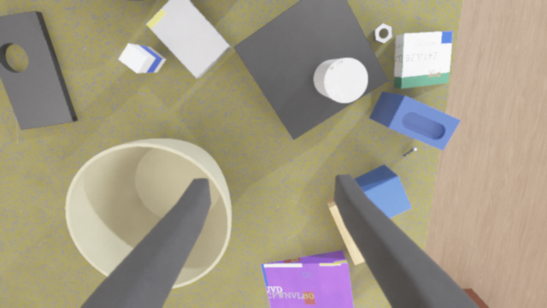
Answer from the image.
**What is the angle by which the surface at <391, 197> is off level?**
0 degrees.

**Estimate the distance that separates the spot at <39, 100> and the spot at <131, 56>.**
13 cm.

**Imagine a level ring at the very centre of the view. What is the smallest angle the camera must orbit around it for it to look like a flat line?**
74 degrees.

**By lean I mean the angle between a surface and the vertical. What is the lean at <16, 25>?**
90 degrees.

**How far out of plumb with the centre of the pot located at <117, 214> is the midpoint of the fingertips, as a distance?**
12 cm.

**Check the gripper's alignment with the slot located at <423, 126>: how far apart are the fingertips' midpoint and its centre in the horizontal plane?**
15 cm.

